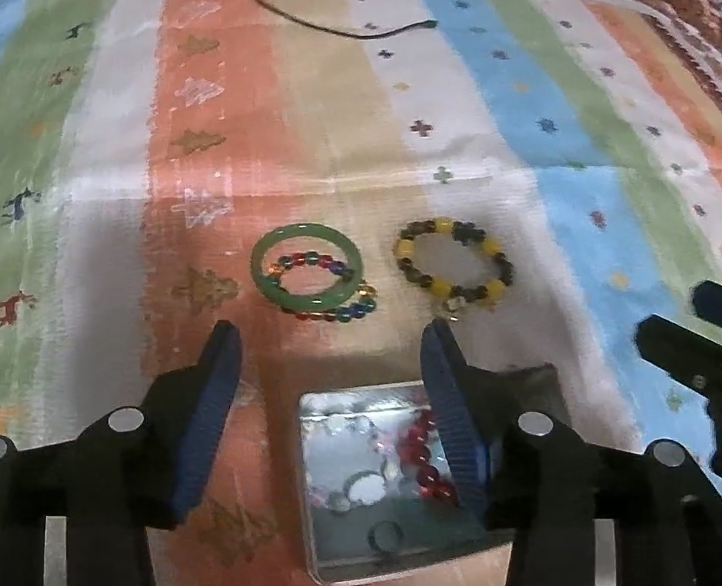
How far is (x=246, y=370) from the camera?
0.898 feet

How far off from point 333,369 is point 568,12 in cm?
67.1

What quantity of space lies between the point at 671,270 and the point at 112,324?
0.470m

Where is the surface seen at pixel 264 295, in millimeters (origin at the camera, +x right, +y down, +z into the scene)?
(-62, 2, 301)

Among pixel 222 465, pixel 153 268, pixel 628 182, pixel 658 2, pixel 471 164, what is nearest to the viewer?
pixel 222 465

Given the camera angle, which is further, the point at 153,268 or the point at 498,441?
the point at 153,268

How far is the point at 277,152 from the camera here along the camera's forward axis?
1.176 feet

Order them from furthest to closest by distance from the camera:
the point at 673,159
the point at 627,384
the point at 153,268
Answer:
the point at 673,159 → the point at 627,384 → the point at 153,268

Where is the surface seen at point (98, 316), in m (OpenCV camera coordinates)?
(-0.164, 0.020, 0.267)

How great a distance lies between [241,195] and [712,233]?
49.8 centimetres

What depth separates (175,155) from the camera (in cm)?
33.4

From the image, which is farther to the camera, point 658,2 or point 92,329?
point 658,2

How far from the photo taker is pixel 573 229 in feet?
1.243

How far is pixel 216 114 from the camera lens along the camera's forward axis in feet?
1.191

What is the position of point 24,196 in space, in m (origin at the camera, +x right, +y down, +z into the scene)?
(-0.254, -0.063, 0.286)

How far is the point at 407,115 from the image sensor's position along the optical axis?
0.405 metres

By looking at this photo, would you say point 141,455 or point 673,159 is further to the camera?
point 673,159

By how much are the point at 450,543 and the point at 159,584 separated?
16.4cm

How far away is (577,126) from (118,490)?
0.515 meters

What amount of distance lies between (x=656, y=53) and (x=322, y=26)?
0.587 metres

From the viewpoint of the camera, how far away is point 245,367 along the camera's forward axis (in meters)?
0.275

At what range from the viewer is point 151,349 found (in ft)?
0.868

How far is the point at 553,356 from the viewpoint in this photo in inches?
12.58
